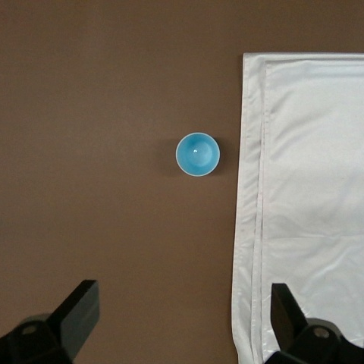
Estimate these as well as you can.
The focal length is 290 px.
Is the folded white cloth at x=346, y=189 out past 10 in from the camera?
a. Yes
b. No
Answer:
a. Yes
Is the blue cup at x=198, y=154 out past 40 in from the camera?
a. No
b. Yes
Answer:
a. No
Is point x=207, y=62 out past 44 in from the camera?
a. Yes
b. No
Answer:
b. No
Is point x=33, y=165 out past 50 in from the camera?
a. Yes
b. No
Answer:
b. No
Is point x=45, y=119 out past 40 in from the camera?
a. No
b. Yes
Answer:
a. No
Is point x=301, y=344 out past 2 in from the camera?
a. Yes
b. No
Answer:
a. Yes
